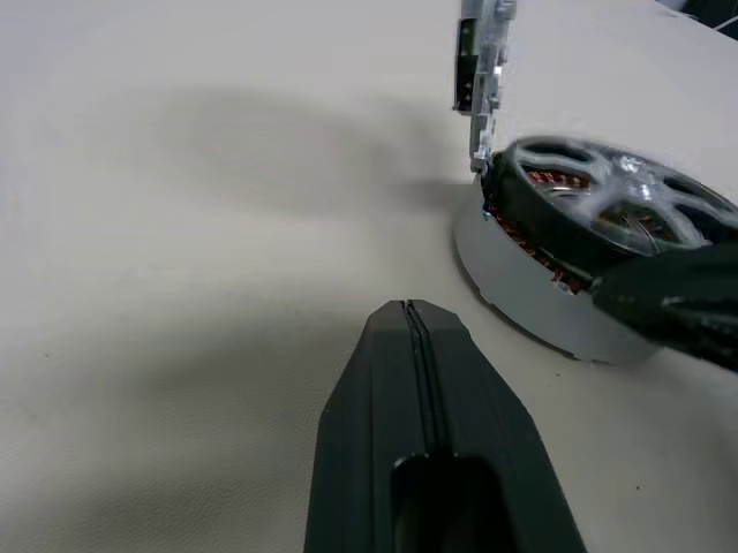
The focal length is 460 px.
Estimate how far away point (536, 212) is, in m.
0.137
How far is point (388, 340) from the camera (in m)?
0.075
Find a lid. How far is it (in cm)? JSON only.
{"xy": [486, 20], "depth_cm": 12.7}
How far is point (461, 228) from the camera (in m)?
0.161
